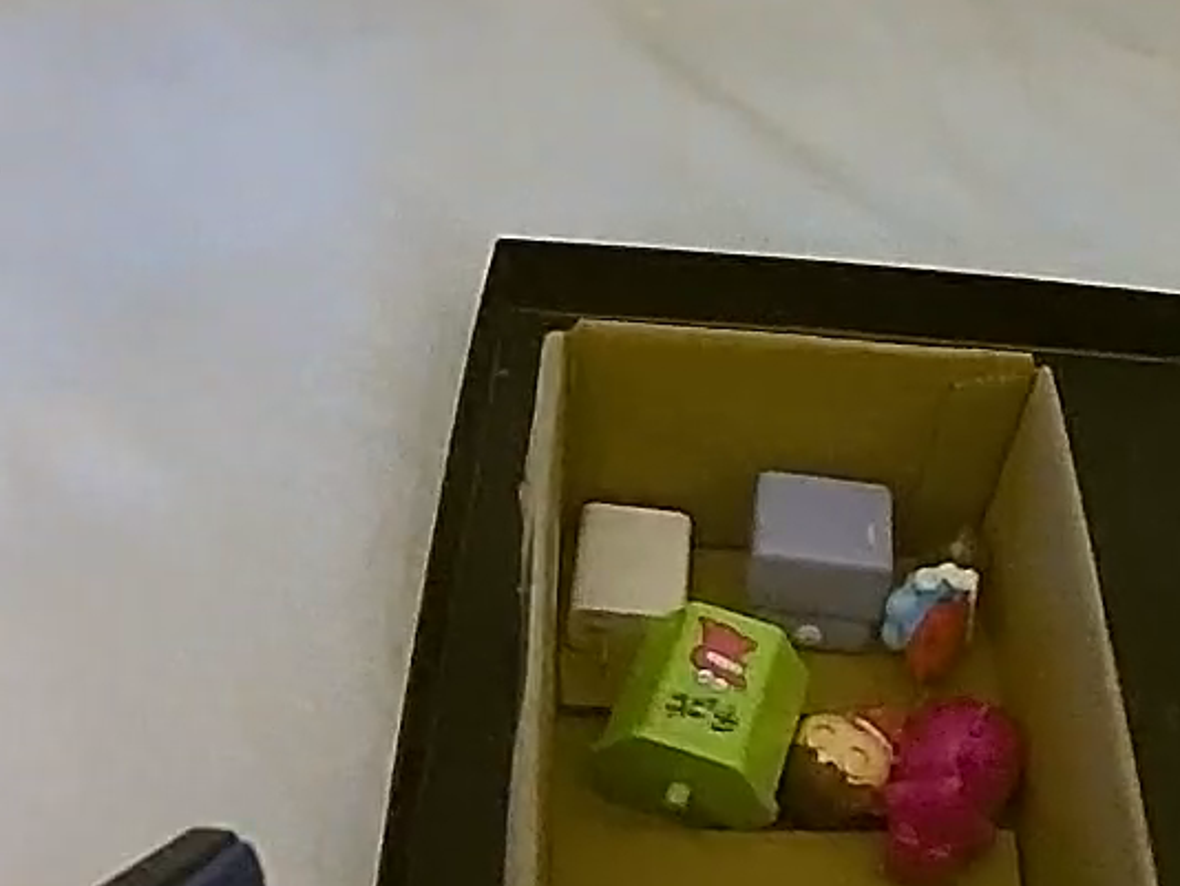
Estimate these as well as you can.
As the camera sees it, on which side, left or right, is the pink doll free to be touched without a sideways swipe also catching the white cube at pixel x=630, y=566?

Right.

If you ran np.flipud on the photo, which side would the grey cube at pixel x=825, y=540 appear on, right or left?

Right.

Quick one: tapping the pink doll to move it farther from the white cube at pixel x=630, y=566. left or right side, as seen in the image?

Left.

